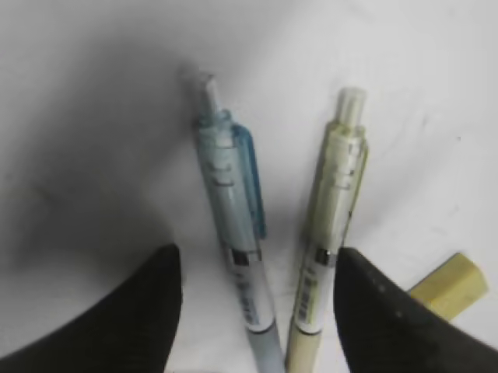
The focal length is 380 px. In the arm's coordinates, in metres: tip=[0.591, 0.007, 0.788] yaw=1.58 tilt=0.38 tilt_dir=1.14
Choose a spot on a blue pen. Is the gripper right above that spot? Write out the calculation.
Blue pen: pixel (233, 234)
Where the gripper would land: (254, 268)
Offset right in the image ≈ -0.006 m
Offset up in the image ≈ 0.014 m
Image right, in the arm's axes = (cos(yaw), sin(yaw)) = (cos(1.58), sin(1.58)) = (-0.009, 1.000)
Image up, in the arm's axes = (-sin(yaw), cos(yaw)) = (-1.000, -0.009)
Move = offset right * image right + offset up * image up = -0.006 * (-0.009, 1.000) + 0.014 * (-1.000, -0.009) = (-0.014, -0.006) m
Target = tip + move = (0.591, 0.007) + (-0.014, -0.006) = (0.577, 0.001) m
Length of the move = sqrt((-0.014)^2 + (-0.006)^2) = 0.015 m
Lined up (within 0.02 m)? 0.015 < 0.02, so yes
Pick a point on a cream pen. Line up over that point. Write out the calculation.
Cream pen: pixel (331, 225)
Where the gripper would land: (254, 268)
Offset right in the image ≈ 0.027 m
Offset up in the image ≈ 0.011 m
Image right, in the arm's axes = (cos(yaw), sin(yaw)) = (cos(1.58), sin(1.58)) = (-0.009, 1.000)
Image up, in the arm's axes = (-sin(yaw), cos(yaw)) = (-1.000, -0.009)
Move = offset right * image right + offset up * image up = 0.027 * (-0.009, 1.000) + 0.011 * (-1.000, -0.009) = (-0.011, 0.027) m
Target = tip + move = (0.591, 0.007) + (-0.011, 0.027) = (0.580, 0.034) m
Length of the move = sqrt((-0.011)^2 + 0.027^2) = 0.029 m
Lined up before moving (within 0.02 m)? 0.029 >= 0.02, so no
